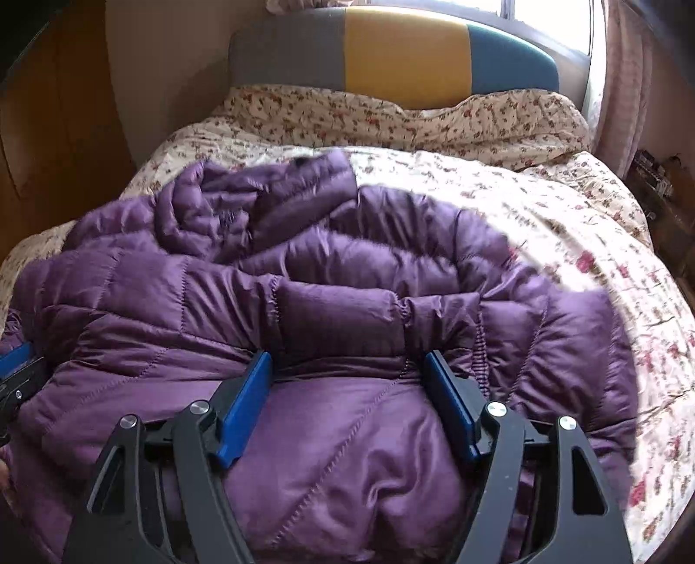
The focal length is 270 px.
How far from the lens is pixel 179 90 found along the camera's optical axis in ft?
2.591

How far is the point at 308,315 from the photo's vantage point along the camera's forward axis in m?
0.112

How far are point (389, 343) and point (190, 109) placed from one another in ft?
4.553

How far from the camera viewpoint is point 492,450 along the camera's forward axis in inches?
2.10

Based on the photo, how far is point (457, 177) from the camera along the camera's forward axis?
15.12 inches

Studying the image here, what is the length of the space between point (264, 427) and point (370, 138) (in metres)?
0.719

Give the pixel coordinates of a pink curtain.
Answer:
[616, 86]

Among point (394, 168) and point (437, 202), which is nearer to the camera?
point (437, 202)

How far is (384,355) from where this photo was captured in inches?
4.39

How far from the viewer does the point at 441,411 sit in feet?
0.279

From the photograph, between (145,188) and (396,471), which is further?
(145,188)

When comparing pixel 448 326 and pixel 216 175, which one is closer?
pixel 448 326

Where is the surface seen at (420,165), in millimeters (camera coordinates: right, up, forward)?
(118, 206, 396)

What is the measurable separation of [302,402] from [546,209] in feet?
0.987

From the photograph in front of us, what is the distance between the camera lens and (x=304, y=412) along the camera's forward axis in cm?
8.9

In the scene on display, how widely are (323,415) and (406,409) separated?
0.030m

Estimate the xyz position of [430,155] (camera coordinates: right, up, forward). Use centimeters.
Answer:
(15.4, 25.4, 44.3)

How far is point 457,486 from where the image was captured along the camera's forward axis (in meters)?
0.058
